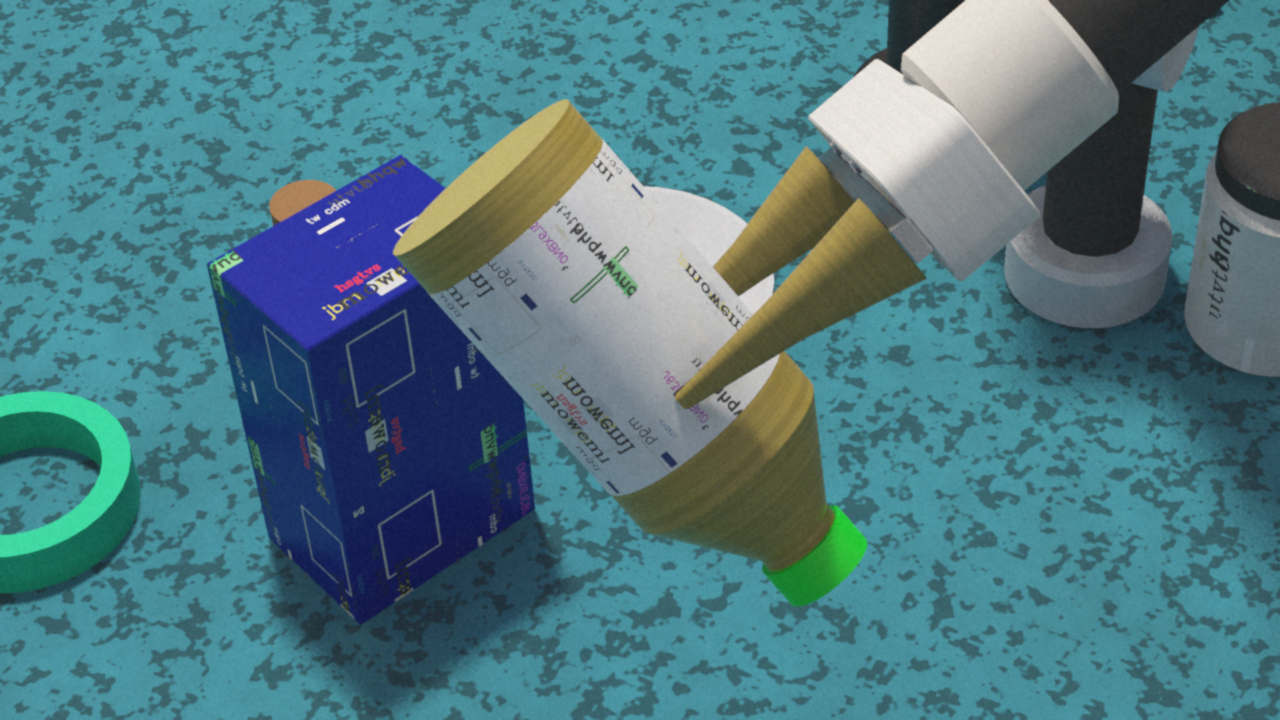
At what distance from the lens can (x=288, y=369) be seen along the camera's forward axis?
0.95 meters

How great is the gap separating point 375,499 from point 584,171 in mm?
364

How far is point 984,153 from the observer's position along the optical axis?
0.64 m

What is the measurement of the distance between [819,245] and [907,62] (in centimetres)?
6.7

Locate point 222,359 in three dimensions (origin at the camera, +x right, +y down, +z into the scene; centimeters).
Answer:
(-20.1, 0.0, 116.5)

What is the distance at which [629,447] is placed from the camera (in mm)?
682

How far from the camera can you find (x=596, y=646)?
1029 millimetres

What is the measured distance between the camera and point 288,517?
104.4 centimetres

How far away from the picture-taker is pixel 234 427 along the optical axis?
1131 mm

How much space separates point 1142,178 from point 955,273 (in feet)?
1.65

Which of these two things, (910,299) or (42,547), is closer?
(42,547)

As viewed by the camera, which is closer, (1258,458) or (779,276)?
(1258,458)

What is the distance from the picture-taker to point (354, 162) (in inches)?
49.88

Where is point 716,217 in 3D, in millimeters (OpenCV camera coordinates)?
(38, -71, 1195)

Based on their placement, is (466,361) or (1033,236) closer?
(466,361)

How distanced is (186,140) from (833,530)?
0.67 meters

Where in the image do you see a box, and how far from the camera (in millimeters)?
(366,398), 965 millimeters

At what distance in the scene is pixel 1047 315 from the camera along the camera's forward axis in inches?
45.37
